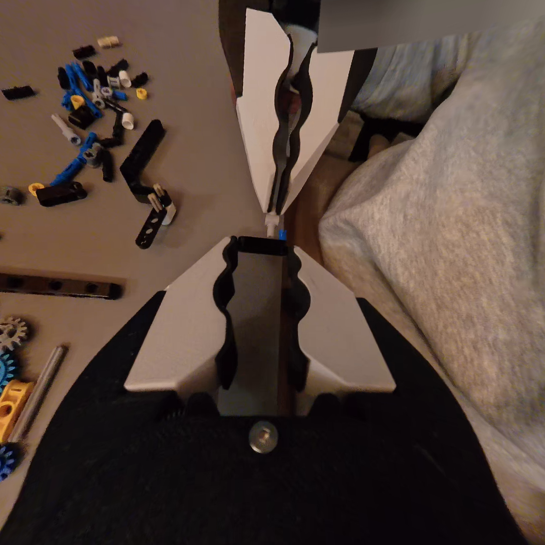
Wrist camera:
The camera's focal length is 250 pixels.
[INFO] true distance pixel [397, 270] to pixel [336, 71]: 12 centimetres
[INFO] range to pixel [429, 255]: 15 centimetres
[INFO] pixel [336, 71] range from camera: 14 centimetres
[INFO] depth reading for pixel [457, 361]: 14 centimetres
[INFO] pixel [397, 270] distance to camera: 15 centimetres
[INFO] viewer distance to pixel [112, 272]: 14 centimetres
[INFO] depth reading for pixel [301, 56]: 16 centimetres
